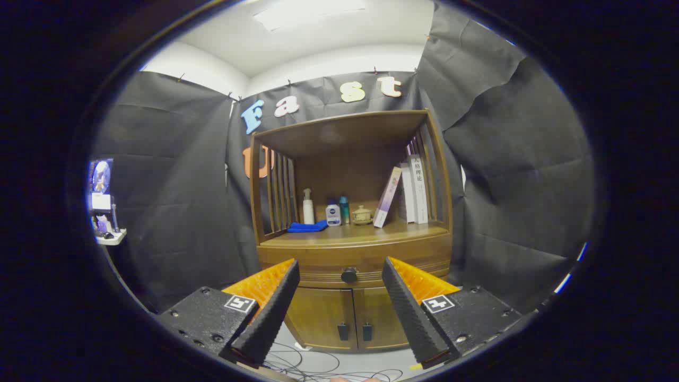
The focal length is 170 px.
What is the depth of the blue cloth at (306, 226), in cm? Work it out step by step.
Actual size: about 15.9 cm
Opposite edges: (288, 228), (327, 225)
Apparent size = sqrt((327 - 288)^2 + (228 - 225)^2) = 39 px
Depth = focal length * actual size / apparent size = 170 * 15.9 / 39 = 69.3 cm
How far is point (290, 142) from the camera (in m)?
0.60
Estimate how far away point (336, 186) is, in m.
0.79
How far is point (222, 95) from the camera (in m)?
1.05
